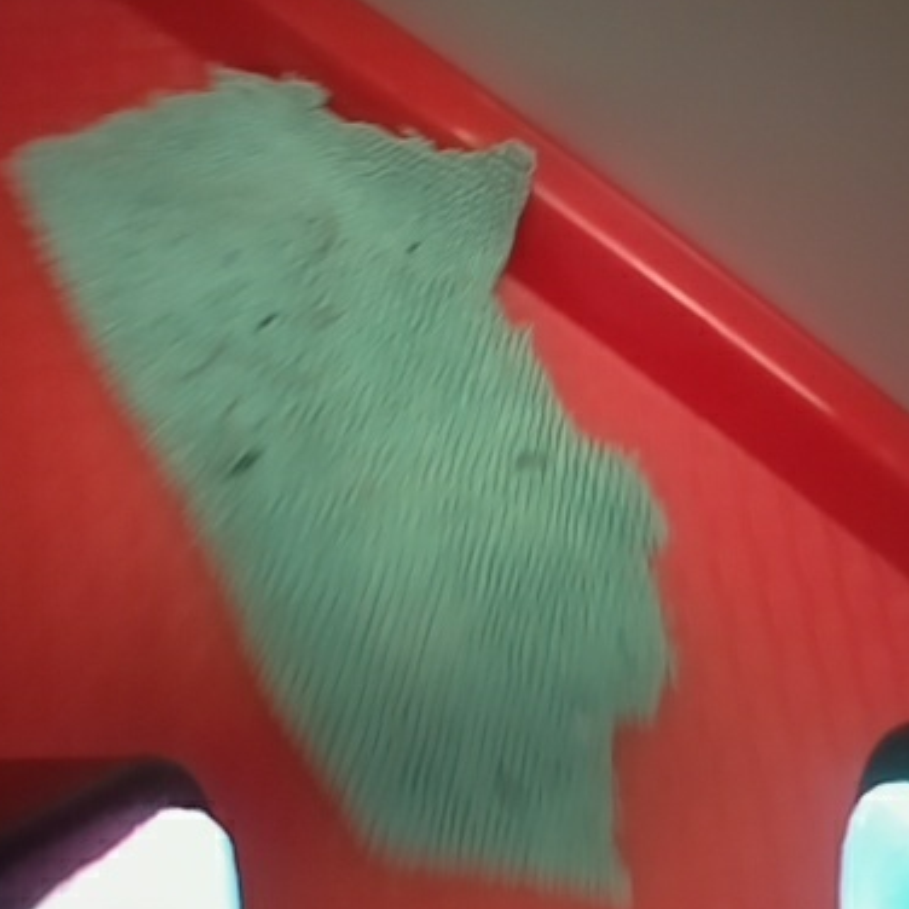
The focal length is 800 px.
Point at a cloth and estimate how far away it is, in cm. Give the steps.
Position in the image: (378, 511)
Edge pixels: (226, 72), (602, 900)
Size in pixels = √((602 - 226)² + (900 - 72)²) = 909 px
Actual size ≈ 16.8 cm
Distance from the camera = focal length · actual size / size in pixels = 800 · 16.8 / 909 = 14.8 cm
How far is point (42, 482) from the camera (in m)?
0.133
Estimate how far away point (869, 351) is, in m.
0.164
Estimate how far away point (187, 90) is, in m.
0.146
